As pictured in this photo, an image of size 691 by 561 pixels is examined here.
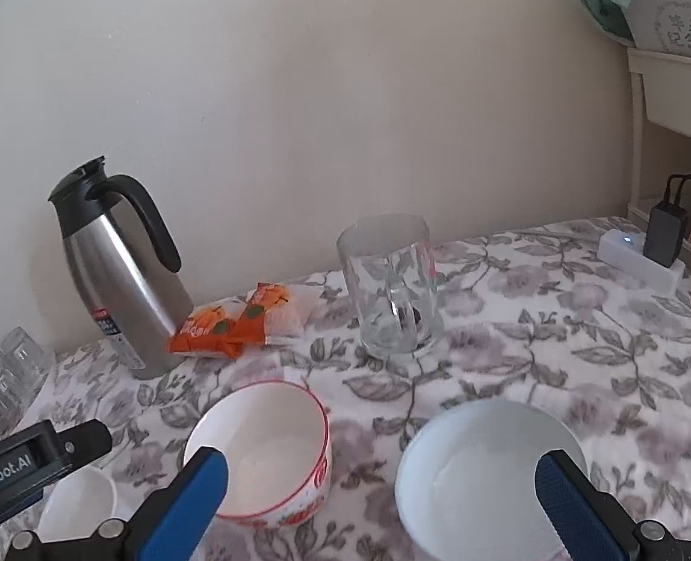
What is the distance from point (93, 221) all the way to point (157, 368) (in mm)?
197

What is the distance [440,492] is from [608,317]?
0.259 meters

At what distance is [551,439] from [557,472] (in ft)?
0.439

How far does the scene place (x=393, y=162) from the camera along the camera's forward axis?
0.479 m

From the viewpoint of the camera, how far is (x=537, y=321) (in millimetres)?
333

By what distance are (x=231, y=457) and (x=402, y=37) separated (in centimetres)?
50.5

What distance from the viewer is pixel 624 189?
482 mm

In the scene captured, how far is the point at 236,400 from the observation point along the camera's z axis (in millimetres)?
274

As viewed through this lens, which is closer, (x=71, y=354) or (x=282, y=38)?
(x=282, y=38)

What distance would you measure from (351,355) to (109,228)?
0.308 m

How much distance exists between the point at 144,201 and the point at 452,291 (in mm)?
349

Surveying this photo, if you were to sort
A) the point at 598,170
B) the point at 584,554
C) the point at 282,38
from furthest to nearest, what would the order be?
the point at 598,170
the point at 282,38
the point at 584,554

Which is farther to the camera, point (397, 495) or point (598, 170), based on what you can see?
point (598, 170)

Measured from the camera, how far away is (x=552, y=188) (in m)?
0.490

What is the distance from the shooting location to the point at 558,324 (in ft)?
1.036

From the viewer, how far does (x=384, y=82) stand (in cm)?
42.8

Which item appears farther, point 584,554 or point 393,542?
point 393,542

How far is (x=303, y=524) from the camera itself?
22.3cm

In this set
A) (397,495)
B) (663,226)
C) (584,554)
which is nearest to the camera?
(584,554)

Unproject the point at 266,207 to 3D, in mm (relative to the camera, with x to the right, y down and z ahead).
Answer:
(-108, -102, 499)

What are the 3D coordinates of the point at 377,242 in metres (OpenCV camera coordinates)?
(0.027, -0.033, 0.317)

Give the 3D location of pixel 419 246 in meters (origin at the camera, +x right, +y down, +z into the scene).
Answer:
(0.058, -0.028, 0.292)

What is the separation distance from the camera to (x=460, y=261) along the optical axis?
45.4 centimetres
